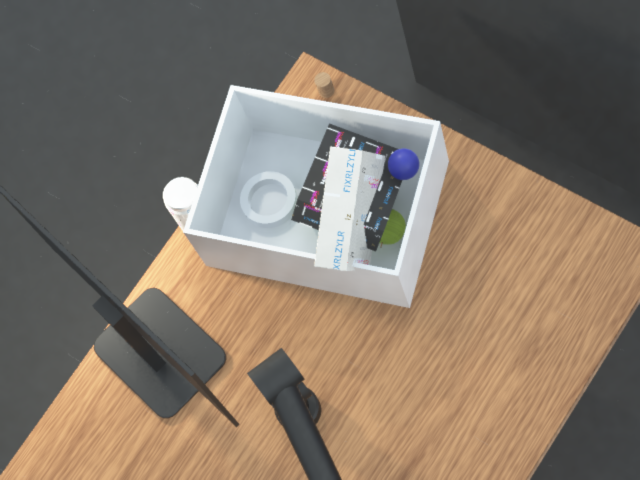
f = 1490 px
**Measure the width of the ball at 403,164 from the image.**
Approx. 5 cm

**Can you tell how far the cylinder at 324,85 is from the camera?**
Approx. 286 cm

